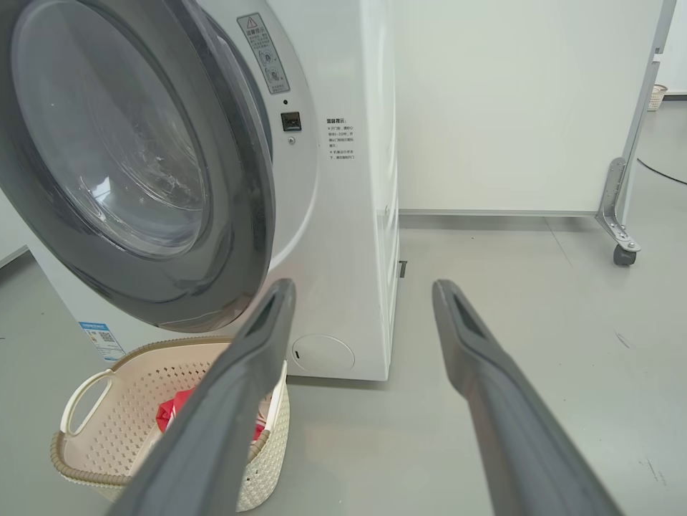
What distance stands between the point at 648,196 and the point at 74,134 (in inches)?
64.13

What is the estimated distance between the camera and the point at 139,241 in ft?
1.689

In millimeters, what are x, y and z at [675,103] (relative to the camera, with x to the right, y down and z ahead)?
(2354, -1099, 2424)

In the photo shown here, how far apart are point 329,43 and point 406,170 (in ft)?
2.286

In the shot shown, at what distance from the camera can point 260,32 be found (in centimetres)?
37.5

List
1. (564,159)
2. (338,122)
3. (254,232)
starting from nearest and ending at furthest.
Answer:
(254,232)
(338,122)
(564,159)

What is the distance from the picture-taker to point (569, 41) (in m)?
0.783

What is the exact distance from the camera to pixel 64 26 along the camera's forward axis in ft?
1.333

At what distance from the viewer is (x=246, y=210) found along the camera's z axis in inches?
12.29

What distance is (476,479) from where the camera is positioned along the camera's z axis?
47.2cm

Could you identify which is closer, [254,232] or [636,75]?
[254,232]

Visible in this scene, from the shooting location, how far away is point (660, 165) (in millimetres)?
1449

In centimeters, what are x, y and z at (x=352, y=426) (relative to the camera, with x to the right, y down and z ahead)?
(1.3, 28.1, 56.7)

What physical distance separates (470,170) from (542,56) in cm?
29.5

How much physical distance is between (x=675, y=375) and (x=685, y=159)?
144.3 cm

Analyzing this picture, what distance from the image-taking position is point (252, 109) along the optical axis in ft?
0.931

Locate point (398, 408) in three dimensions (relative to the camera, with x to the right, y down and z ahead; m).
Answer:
(0.093, 0.259, 0.588)

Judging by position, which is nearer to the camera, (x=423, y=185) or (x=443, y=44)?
(x=443, y=44)

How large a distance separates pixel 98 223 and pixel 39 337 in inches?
22.77

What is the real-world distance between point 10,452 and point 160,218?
1.674 feet

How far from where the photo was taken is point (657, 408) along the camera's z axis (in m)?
0.537

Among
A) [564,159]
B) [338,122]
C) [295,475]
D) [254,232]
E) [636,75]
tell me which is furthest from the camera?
[564,159]

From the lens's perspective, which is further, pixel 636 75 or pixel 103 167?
pixel 636 75
